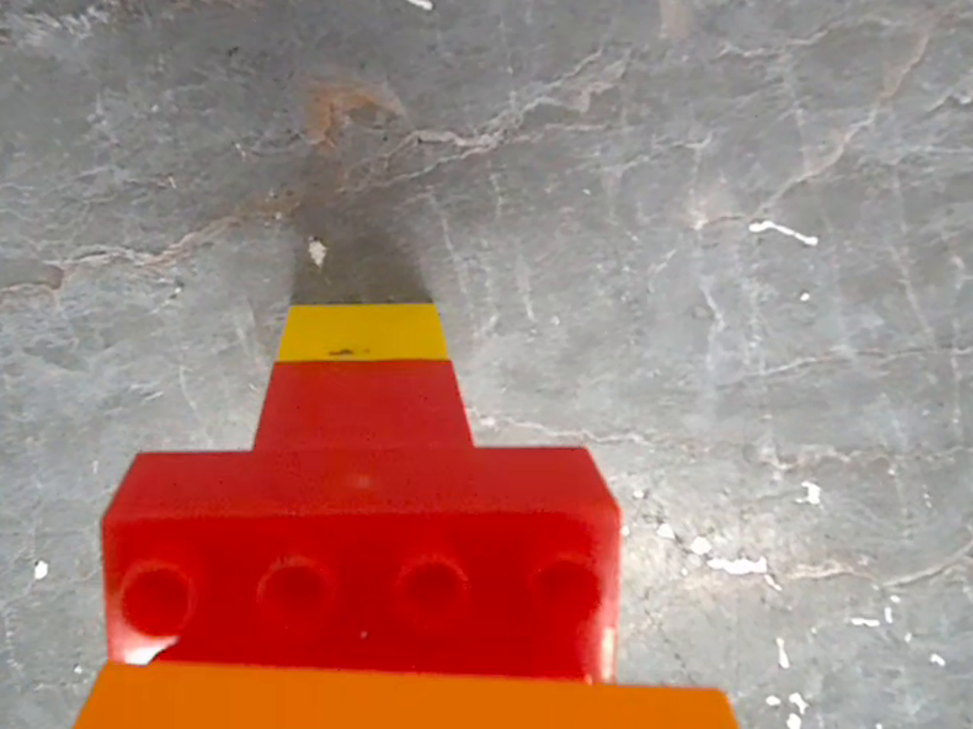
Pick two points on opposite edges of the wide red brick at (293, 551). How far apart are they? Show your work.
Real size ~ 6.3 cm
Opposite edges: (104, 544), (617, 565)
Size in the image = sqrt((617 - 104)**2 + (565 - 544)**2) = 513 px
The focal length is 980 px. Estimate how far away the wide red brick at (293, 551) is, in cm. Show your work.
Distance = focal length * real size / size in the image = 980 * 6.3 / 513 = 12.0 cm
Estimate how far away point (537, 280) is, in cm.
21.1
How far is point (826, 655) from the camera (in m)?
0.23
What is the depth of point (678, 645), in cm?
23.0
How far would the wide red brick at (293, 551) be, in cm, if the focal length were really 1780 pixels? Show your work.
Distance = focal length * real size / size in the image = 1780 * 6.3 / 513 = 21.9 cm
